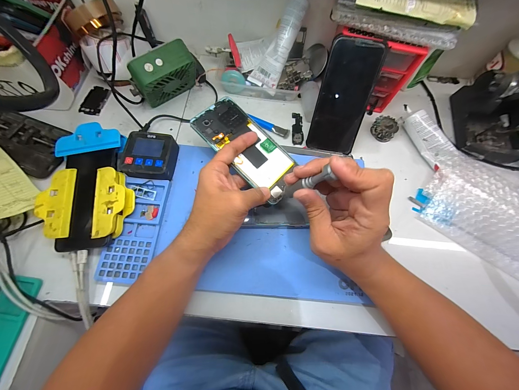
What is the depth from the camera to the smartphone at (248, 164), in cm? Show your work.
Edges: (198, 114), (282, 198)
Real size across the view ~ 16.8 cm
Size in the image = sqrt((282 - 198)**2 + (198 - 114)**2) = 119 px
Focal length ~ 220 px
Depth = focal length * real size / size in the image = 220 * 16.8 / 119 = 31.1 cm
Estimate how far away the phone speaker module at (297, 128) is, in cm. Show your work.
Edges: (296, 113), (298, 145)
Real size across the view ~ 5.9 cm
Size in the image = sqrt((298 - 296)**2 + (145 - 113)**2) = 32 px
Depth = focal length * real size / size in the image = 220 * 5.9 / 32 = 40.6 cm
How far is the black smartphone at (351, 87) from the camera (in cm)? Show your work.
Edges: (362, 37), (330, 151)
Real size across the view ~ 18.6 cm
Size in the image = sqrt((362 - 330)**2 + (151 - 37)**2) = 118 px
Depth = focal length * real size / size in the image = 220 * 18.6 / 118 = 34.7 cm
